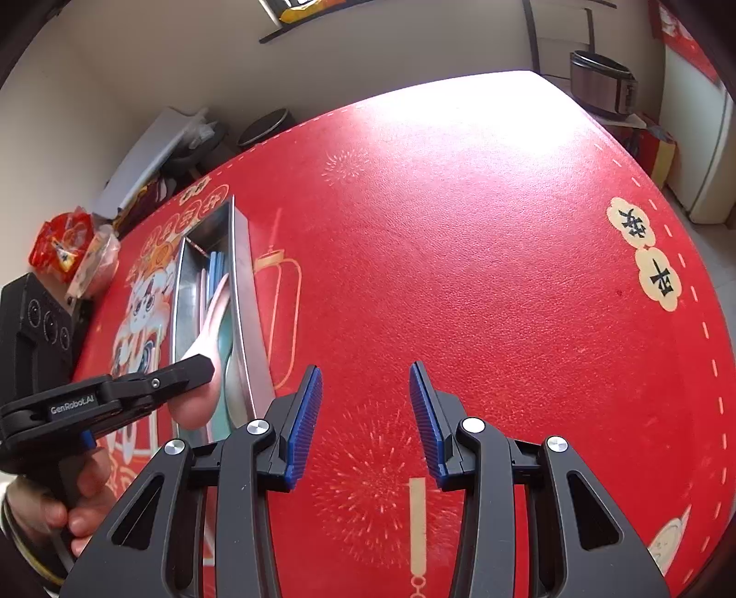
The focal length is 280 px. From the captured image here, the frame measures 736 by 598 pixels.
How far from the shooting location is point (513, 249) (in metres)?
0.189

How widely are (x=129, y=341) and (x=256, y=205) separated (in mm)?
306

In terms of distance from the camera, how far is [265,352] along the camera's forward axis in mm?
227

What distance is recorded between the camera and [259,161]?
41.7 cm

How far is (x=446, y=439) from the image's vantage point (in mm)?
73

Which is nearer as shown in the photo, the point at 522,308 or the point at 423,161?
the point at 522,308

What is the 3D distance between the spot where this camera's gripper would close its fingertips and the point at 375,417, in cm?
5.8

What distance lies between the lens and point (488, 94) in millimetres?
296

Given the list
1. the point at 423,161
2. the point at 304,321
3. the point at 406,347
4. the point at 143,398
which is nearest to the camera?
the point at 143,398

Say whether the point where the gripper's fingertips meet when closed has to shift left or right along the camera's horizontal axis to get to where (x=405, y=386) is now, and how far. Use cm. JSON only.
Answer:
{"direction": "right", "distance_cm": 2.6}

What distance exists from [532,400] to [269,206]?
0.341 metres

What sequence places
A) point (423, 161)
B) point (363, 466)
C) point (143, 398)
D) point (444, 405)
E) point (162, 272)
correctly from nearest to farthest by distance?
point (444, 405) < point (143, 398) < point (363, 466) < point (423, 161) < point (162, 272)

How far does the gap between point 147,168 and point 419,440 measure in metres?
1.159

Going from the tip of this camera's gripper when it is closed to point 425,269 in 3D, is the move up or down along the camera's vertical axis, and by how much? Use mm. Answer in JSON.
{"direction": "up", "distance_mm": 64}

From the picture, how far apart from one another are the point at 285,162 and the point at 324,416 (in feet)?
1.174

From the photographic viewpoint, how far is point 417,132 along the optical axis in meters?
0.296

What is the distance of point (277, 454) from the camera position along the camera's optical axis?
0.069 meters

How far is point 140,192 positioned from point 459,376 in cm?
108.3

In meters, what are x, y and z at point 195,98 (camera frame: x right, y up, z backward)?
(-0.738, 0.914, -0.839)

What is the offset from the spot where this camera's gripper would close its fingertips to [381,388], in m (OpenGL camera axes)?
(0.011, -0.018, -0.053)

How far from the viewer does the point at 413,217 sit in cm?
23.7

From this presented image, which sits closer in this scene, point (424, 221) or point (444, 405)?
point (444, 405)

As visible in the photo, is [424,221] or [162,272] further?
[162,272]

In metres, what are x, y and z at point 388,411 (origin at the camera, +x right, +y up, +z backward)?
(0.016, -0.068, -0.173)

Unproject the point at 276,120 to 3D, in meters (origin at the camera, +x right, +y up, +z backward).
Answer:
(-0.332, 0.711, -0.886)

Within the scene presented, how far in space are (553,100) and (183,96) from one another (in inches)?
53.64

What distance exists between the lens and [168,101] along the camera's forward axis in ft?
2.652
